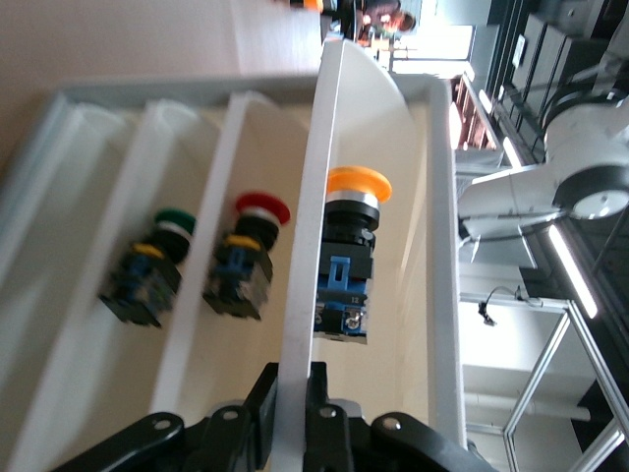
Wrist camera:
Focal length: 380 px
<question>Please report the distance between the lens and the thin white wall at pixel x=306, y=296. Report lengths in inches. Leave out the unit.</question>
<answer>5.8</answer>
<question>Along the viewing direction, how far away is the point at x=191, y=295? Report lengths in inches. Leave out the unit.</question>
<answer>8.0</answer>
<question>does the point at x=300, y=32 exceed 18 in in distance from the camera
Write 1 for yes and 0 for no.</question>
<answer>1</answer>
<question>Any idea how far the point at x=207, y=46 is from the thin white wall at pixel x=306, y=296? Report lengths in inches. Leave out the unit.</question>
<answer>19.4</answer>
